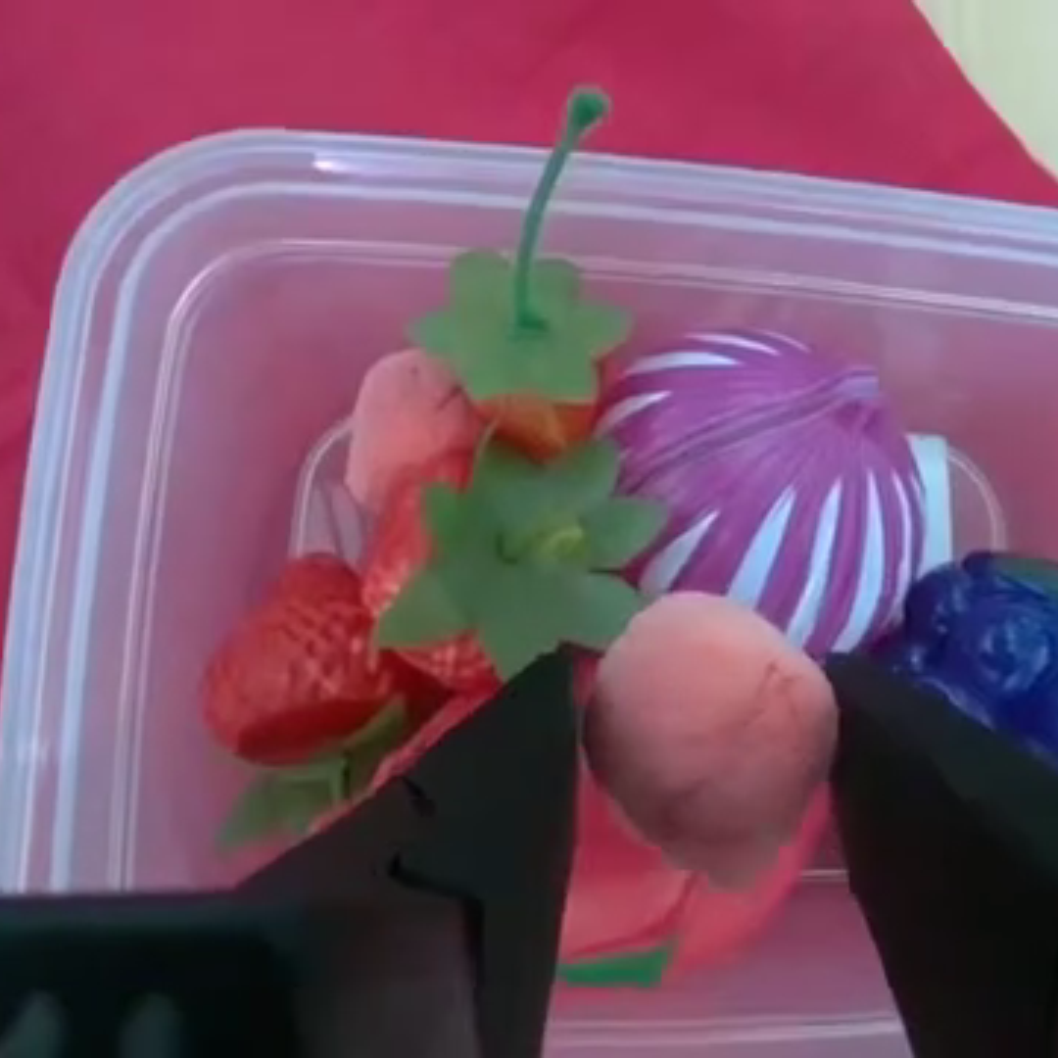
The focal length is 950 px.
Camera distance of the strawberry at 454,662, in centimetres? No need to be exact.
~12 cm.
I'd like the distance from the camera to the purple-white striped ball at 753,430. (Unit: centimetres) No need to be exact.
~13 cm.
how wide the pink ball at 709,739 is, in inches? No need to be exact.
~1 in.
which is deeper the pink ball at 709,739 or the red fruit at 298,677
The red fruit.
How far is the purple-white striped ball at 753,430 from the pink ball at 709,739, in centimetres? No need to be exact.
~5 cm.
